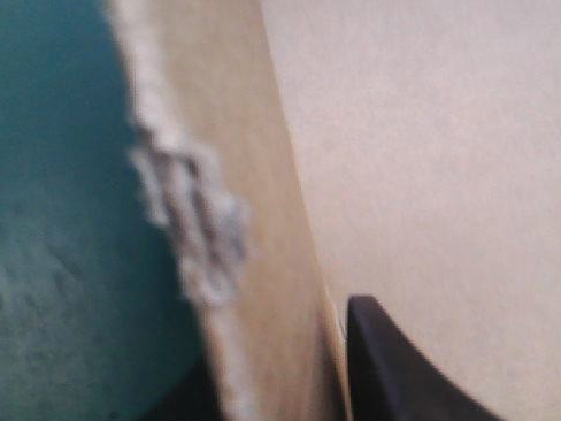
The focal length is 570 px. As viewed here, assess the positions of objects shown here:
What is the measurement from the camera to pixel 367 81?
160mm

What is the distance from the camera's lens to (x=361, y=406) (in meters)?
0.100

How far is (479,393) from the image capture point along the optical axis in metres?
0.167

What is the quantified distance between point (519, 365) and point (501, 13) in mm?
101

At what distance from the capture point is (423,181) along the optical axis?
0.164 metres

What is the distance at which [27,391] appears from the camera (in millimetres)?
167

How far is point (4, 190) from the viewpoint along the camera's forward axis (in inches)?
6.32

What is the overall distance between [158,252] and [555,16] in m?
0.132

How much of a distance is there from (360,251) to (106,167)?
0.076 m

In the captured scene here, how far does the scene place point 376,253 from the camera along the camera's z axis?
16.5cm

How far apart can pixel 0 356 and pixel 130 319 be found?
1.46 inches

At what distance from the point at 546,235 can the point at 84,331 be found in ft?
0.447

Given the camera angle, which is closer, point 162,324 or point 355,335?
point 355,335

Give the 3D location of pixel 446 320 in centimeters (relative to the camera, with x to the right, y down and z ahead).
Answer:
(4.8, 3.2, 16.4)

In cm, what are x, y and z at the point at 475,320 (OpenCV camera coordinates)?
(5.6, 3.2, 16.4)

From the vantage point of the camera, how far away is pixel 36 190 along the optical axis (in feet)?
0.527

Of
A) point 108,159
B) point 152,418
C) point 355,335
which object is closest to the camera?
point 152,418

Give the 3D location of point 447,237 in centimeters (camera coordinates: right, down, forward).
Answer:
(4.9, 0.8, 16.5)

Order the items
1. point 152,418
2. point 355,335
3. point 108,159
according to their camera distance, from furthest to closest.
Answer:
point 108,159 → point 355,335 → point 152,418

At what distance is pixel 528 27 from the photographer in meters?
0.160

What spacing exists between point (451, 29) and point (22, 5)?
11.8 cm

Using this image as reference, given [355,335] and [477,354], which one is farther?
[477,354]
